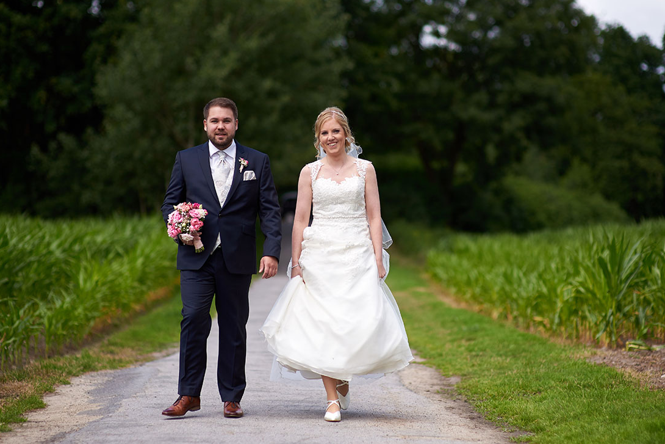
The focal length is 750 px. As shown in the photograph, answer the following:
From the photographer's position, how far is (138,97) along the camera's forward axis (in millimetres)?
25945

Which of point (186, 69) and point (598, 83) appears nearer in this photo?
point (186, 69)

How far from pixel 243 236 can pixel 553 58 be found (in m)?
38.1

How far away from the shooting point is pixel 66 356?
855cm

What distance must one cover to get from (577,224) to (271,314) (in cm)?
3825

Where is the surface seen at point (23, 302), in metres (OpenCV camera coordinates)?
(-3.83, 0.99, 9.30)

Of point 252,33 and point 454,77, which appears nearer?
point 252,33

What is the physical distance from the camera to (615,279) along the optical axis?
345 inches

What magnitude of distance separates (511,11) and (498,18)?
4.18 feet

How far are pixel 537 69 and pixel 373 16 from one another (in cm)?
945

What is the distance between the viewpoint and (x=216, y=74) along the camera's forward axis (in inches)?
991

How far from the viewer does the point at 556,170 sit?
5283 cm

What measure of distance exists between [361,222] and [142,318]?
789cm

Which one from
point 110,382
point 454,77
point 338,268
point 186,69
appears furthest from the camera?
point 454,77

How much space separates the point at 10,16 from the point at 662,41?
23.9m

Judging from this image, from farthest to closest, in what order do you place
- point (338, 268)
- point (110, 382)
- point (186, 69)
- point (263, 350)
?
point (186, 69) > point (263, 350) > point (110, 382) > point (338, 268)

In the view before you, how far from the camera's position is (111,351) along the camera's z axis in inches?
369

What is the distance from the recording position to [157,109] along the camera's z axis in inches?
1055

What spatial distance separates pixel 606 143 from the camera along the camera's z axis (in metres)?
41.9

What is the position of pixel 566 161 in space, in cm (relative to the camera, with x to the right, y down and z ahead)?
(1645, -425, 5261)

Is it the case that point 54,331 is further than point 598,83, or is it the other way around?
point 598,83

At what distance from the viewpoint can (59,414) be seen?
228 inches

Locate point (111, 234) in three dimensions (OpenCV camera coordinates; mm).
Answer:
(-4633, 269, 15743)
